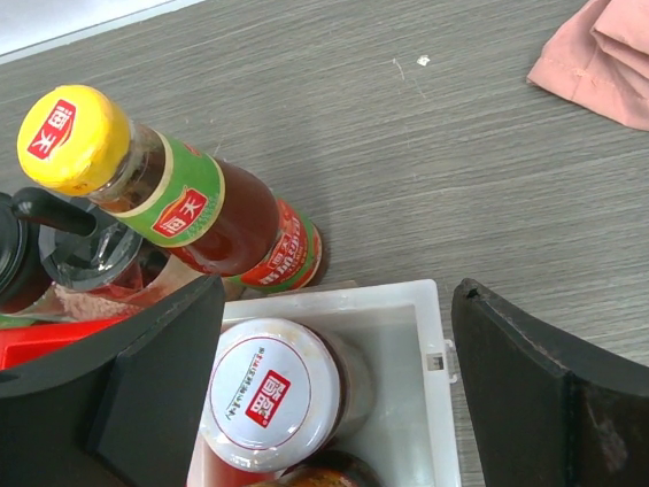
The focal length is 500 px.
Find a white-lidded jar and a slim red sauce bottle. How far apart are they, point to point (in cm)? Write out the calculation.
White-lidded jar: pixel (290, 389), depth ≈ 19.9 cm
Slim red sauce bottle: pixel (201, 208), depth ≈ 18.9 cm
Gap across the image ≈ 7.9 cm
Depth gap = 19.9 - 18.9 = 1.0 cm
Distance = √(gap across the image² + depth gap²) = √(7.9² + 1.0²) = 8.0 cm
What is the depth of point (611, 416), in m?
0.062
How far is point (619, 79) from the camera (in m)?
0.280
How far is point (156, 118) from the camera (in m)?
0.382
